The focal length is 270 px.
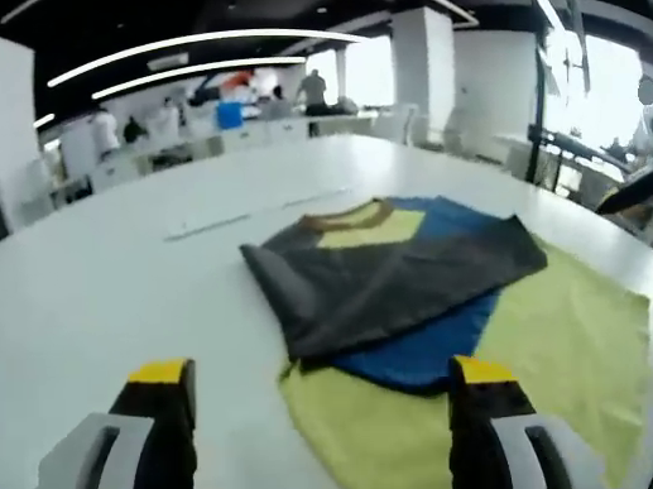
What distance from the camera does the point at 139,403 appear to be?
2.42 inches

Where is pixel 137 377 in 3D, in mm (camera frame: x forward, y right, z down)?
(76, -73, 52)

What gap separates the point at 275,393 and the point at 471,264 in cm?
21.7

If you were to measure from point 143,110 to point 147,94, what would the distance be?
407 mm

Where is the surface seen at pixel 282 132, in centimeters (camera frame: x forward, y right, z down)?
(223.4, -39.0, -100.6)

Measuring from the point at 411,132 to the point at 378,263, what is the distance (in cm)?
266.9

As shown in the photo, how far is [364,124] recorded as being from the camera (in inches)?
108.16

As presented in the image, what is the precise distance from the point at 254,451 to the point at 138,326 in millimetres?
156

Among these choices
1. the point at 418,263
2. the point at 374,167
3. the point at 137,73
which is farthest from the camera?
the point at 137,73

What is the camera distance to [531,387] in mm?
123

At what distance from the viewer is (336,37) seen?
175.13 inches

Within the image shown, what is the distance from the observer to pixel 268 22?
358.7 centimetres

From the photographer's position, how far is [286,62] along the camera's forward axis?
5.422 m

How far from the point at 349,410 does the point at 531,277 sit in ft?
0.757

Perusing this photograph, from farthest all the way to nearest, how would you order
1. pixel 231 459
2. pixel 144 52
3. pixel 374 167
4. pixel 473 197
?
pixel 144 52 > pixel 374 167 > pixel 473 197 > pixel 231 459

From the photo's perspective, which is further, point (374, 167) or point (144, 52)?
point (144, 52)

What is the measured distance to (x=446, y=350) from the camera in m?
0.161

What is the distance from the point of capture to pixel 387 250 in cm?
27.6

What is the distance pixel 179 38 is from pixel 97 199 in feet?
15.098

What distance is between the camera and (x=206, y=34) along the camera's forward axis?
3.329 m

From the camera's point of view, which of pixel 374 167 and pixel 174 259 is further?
pixel 374 167

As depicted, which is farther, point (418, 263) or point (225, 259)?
point (225, 259)

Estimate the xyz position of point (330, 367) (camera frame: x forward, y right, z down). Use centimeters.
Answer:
(16.1, 0.3, 7.9)
